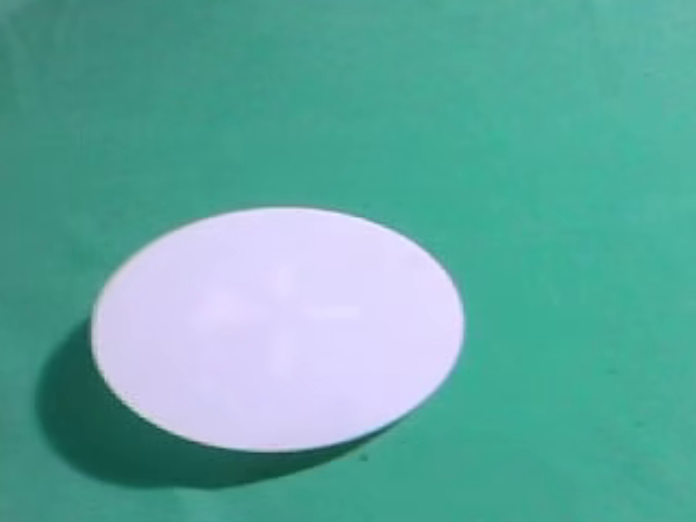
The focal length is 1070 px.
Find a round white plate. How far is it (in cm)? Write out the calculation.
Position in the image: (270, 329)
Opposite edges: (92, 329), (462, 329)
Size in the image = 462 - 92 = 370 px
Real size ≈ 11.9 cm
Depth = focal length · real size / size in the image = 1070 · 11.9 / 370 = 34.4 cm
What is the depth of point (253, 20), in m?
0.566
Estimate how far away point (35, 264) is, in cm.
40.3
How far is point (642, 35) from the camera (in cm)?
50.9
